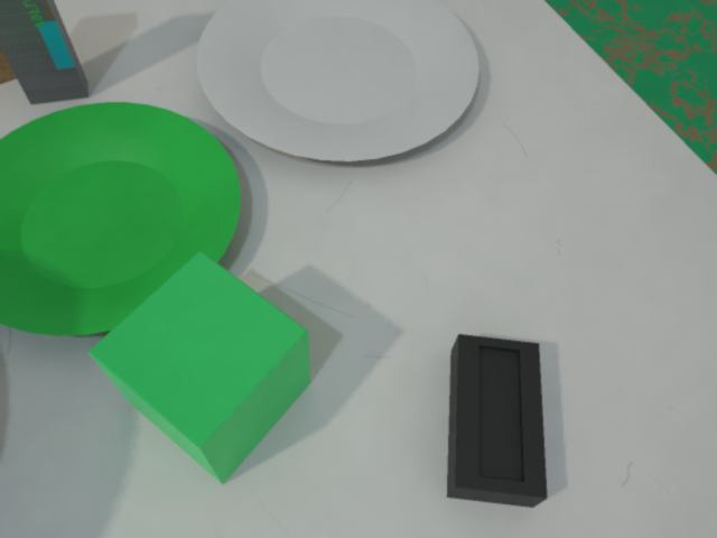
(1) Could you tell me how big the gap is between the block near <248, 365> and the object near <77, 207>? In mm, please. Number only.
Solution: 12
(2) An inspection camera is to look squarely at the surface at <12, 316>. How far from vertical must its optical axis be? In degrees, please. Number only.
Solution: 21
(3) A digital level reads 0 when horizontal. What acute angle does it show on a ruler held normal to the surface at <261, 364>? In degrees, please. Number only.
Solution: 90
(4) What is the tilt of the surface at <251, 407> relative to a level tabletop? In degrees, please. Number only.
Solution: 90
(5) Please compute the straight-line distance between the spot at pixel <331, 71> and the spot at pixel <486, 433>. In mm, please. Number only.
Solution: 265
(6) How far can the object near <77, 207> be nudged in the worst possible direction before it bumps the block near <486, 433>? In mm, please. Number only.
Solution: 129
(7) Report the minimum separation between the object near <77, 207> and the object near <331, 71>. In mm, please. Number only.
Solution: 15
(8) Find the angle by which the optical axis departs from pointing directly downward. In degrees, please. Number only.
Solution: 31
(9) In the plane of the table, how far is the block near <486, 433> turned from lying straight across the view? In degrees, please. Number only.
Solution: 84
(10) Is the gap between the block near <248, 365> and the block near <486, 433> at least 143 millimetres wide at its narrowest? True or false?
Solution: false
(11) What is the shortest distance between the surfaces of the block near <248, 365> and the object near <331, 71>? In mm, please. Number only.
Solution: 105
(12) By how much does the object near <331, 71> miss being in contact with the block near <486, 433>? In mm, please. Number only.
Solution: 123
